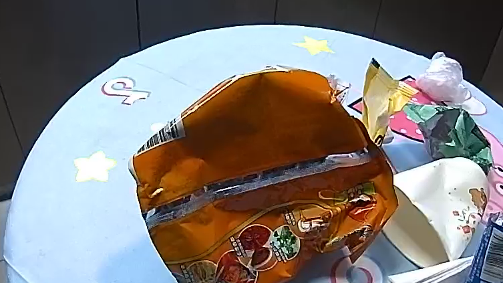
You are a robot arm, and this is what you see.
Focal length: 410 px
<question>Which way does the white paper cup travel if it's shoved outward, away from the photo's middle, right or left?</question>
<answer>right</answer>
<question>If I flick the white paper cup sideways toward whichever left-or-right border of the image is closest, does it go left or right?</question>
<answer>right</answer>
